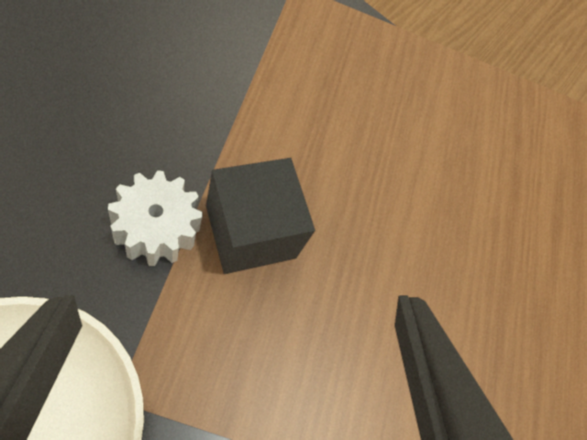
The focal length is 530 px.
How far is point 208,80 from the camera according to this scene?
326mm

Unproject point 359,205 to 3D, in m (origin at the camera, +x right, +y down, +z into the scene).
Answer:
(0.039, -0.008, 0.312)

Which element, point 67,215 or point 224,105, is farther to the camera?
point 224,105

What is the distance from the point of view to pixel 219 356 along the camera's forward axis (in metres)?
0.26

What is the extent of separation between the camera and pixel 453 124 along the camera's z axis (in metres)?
0.35

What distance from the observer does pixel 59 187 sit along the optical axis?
10.90 inches

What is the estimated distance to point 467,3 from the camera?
154.8 centimetres

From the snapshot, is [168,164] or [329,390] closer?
[329,390]

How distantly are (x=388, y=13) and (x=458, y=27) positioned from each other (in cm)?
21.0

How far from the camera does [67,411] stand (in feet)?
0.76

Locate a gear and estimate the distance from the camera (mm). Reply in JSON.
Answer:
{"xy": [155, 229], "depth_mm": 259}

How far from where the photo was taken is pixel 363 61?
359mm

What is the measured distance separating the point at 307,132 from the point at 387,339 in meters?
0.13

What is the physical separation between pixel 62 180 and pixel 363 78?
19.9cm

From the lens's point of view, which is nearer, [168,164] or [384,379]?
[384,379]

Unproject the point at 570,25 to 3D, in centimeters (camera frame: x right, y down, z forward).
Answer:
(85.0, -59.7, 161.5)

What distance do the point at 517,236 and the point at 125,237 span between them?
0.23 metres

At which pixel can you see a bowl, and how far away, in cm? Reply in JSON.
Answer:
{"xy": [84, 382], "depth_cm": 23.6}

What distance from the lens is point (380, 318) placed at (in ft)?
0.94

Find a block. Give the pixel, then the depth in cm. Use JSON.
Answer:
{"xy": [258, 214], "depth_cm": 25.0}
